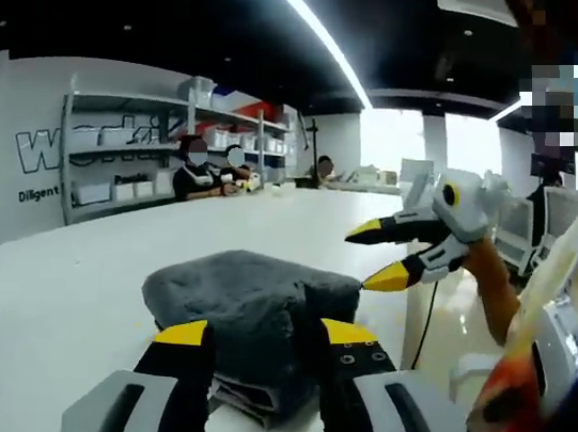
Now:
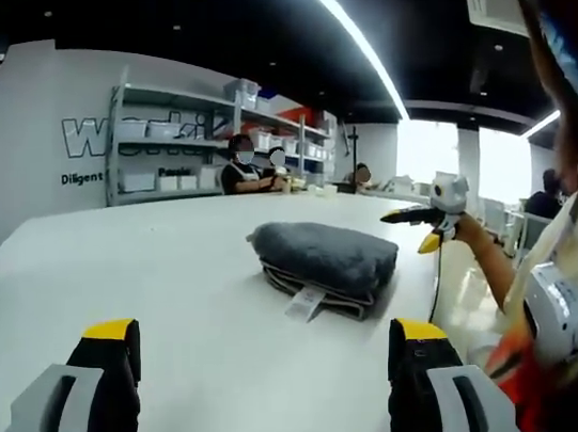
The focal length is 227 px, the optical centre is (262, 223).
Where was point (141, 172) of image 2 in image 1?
[96, 182]
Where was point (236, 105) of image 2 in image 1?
[190, 104]
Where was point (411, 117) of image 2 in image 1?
[374, 106]
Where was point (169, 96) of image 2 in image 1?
[121, 100]
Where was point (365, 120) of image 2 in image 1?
[326, 111]
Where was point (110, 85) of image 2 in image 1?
[62, 94]
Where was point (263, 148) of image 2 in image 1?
[220, 147]
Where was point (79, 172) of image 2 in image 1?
[35, 187]
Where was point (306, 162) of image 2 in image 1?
[266, 158]
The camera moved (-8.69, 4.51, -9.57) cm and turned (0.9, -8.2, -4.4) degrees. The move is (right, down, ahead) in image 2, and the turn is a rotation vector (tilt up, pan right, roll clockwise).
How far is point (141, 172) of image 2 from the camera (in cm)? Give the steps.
Same point in image 1: (96, 182)
Lens distortion: too large to triangulate
Depth by eye ≈ 248.9 cm
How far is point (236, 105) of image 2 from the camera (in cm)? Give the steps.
Same point in image 1: (190, 104)
Lens distortion: too large to triangulate
Depth by eye ≈ 257.9 cm
